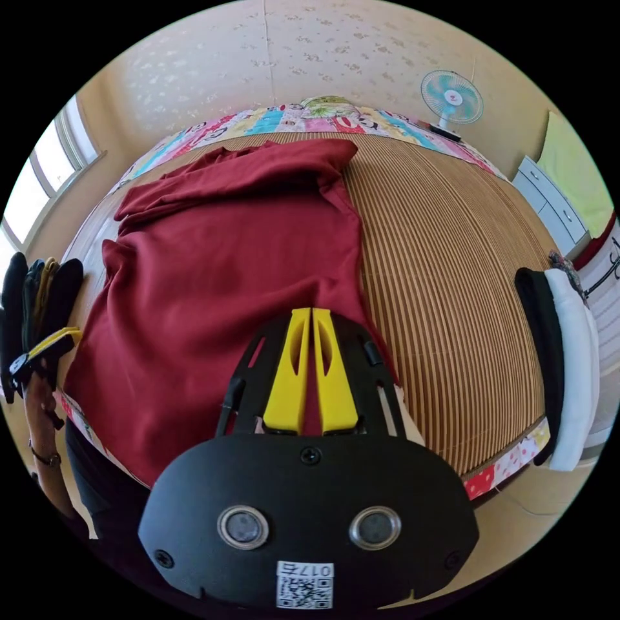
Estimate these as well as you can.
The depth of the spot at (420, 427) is 130 mm.
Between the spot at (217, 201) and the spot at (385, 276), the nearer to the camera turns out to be the spot at (385, 276).
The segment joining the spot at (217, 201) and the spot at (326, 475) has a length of 341 mm.
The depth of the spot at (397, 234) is 217 mm.
